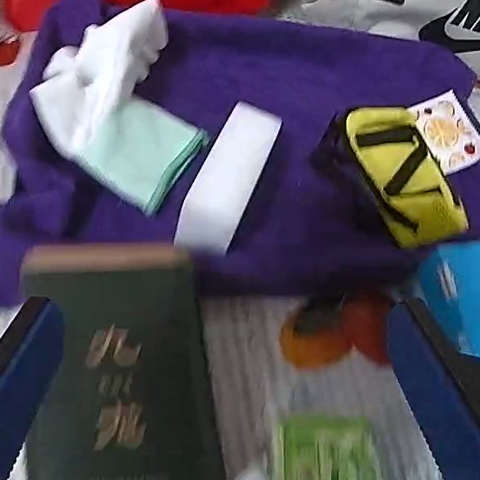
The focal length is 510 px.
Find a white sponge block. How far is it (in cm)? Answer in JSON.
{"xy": [231, 176], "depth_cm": 26.5}
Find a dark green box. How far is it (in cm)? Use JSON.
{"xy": [122, 373], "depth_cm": 18.6}
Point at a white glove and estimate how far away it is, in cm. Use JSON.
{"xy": [110, 68], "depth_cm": 30.1}
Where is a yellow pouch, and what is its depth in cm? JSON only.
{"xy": [407, 179], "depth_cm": 33.0}
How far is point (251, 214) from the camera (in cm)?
31.3
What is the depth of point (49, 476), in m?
0.157
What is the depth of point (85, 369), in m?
0.185
